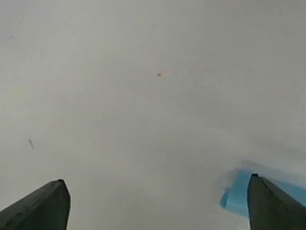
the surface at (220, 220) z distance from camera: 24 centimetres
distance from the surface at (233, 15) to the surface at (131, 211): 13 centimetres
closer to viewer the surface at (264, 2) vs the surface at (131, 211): The surface at (264, 2)
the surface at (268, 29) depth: 22 centimetres
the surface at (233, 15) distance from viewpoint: 23 centimetres
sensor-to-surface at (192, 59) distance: 24 centimetres
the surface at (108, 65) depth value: 26 centimetres
